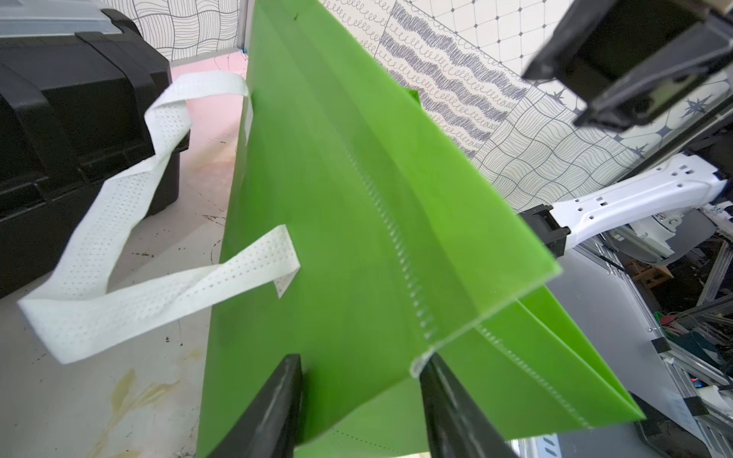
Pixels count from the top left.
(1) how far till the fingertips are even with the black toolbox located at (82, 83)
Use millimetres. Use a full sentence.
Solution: The axial distance from the jaws to the black toolbox located at (82, 83) is 143 mm.
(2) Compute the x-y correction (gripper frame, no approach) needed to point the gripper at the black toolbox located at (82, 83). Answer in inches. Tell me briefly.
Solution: Move 7.8 in to the left and 3.5 in up.
